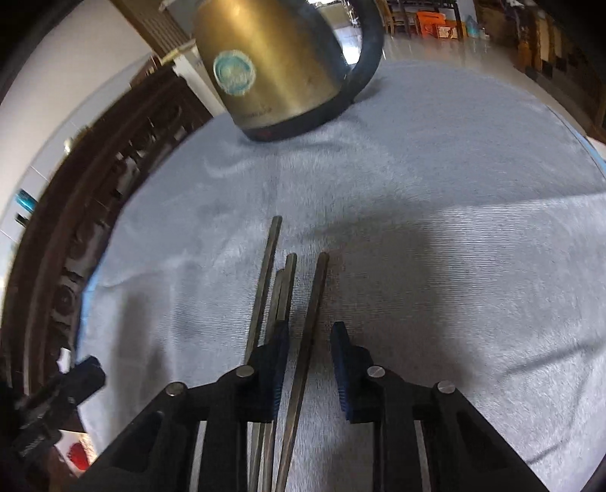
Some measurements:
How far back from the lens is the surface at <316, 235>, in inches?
6.6
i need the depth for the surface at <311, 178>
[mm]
194
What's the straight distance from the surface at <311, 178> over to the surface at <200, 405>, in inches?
7.3
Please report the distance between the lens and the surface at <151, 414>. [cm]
5.2
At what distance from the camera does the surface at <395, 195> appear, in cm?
15.8
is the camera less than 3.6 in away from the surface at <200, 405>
yes
